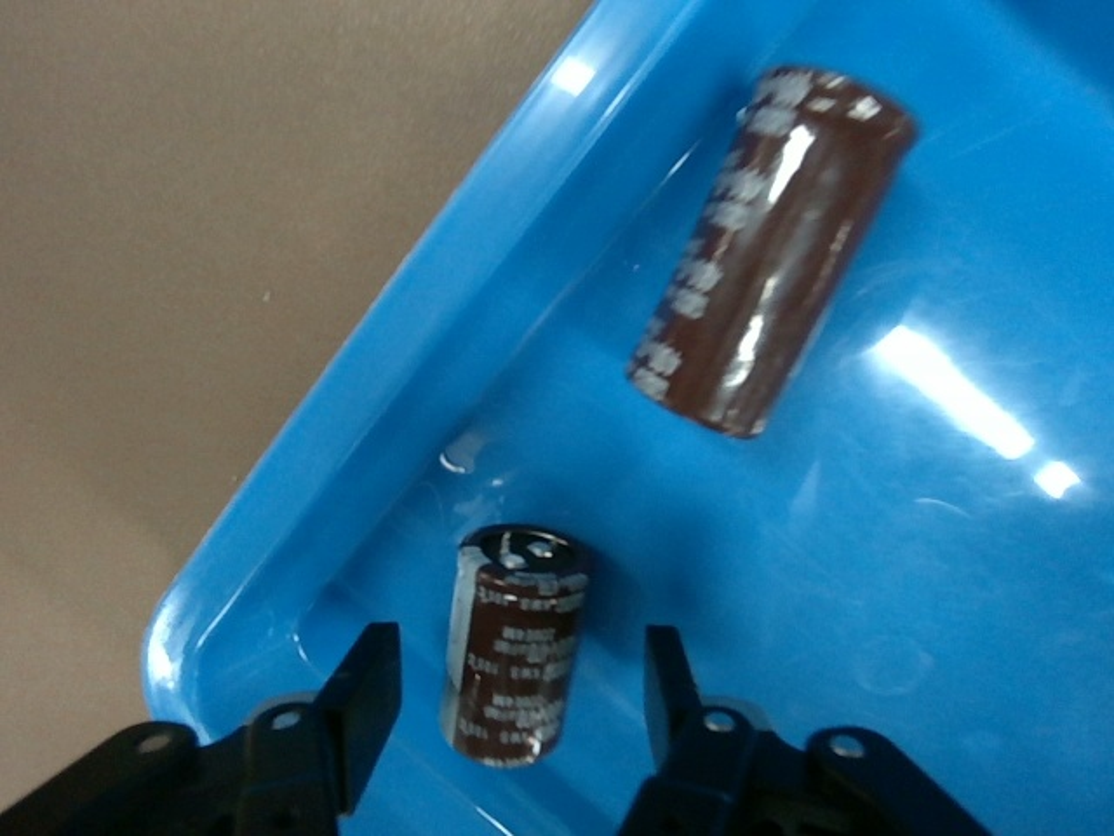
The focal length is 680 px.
If only the right half of the picture were kept, would the dark brown capacitor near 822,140 be cropped out?
(a) yes
(b) no
b
Suppose the picture is rotated 270 degrees counterclockwise. Is the dark brown capacitor then in the bottom or top half?
(a) bottom
(b) top
a
To drag the tray near 892,565 away from the centre of the photo, which way should it be pulled, left or right?
(a) right
(b) left
a
